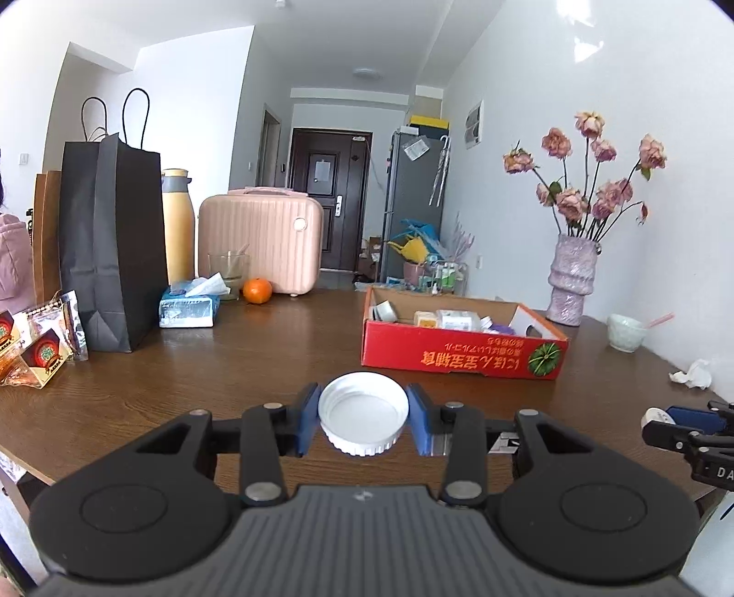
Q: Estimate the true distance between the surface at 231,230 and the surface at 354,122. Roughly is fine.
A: 450 centimeters.
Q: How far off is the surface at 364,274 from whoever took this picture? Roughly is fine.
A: 458 centimeters.
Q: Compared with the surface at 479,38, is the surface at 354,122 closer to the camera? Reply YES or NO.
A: NO.
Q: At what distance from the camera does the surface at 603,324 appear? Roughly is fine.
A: 84 centimeters.
